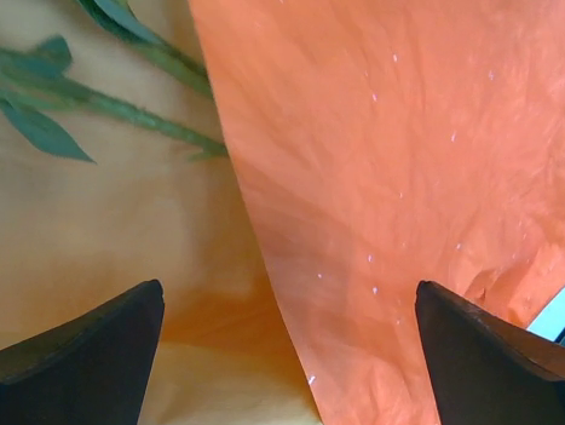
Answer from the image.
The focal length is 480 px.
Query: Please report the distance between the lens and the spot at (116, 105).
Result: roughly 176 millimetres
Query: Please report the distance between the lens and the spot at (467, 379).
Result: roughly 104 millimetres
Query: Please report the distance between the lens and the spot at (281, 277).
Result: roughly 171 millimetres
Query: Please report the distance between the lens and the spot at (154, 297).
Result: roughly 144 millimetres
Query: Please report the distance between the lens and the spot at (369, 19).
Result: roughly 183 millimetres
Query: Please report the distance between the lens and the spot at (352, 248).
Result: roughly 192 millimetres
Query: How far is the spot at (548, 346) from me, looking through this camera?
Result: roughly 89 millimetres
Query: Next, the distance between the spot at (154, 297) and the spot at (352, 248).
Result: roughly 84 millimetres
